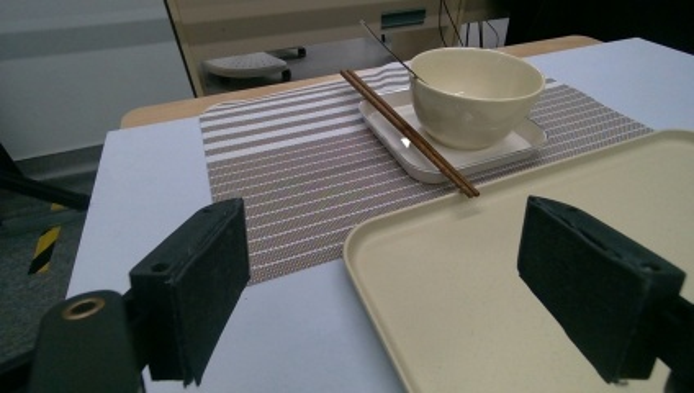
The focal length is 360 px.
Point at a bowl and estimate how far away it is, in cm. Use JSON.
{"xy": [478, 85], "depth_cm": 37.3}
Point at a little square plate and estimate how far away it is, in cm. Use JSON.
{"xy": [526, 138], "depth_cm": 35.0}
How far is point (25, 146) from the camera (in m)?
1.245
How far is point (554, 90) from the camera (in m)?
0.445
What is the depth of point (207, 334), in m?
0.072
